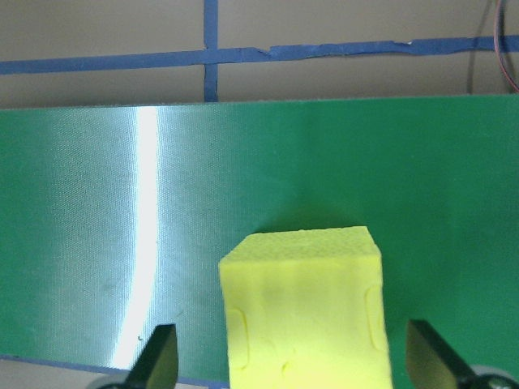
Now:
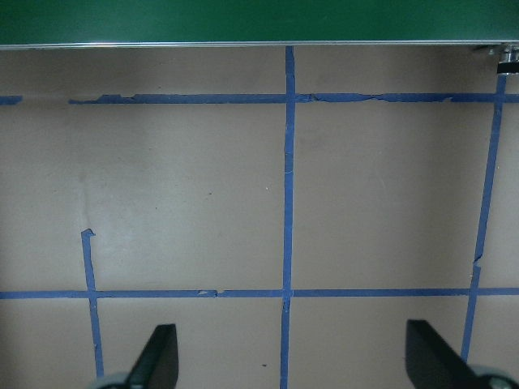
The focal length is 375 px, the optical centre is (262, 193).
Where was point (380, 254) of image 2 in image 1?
out of view
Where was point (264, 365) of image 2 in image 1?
out of view
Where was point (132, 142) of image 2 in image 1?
out of view
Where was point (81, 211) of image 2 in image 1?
out of view
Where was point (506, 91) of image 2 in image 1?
out of view
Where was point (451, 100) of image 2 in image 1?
out of view
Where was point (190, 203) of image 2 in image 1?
out of view
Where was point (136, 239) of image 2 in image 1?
out of view
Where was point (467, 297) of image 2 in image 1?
out of view
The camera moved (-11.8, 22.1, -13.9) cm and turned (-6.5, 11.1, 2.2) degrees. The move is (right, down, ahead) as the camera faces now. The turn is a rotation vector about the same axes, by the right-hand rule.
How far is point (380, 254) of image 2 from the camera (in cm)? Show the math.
Same point in image 1: out of view, so can't triangulate
Depth by eye ≈ 47.4 cm
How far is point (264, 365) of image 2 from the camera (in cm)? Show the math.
Same point in image 1: out of view, so can't triangulate
Depth by eye ≈ 50.9 cm
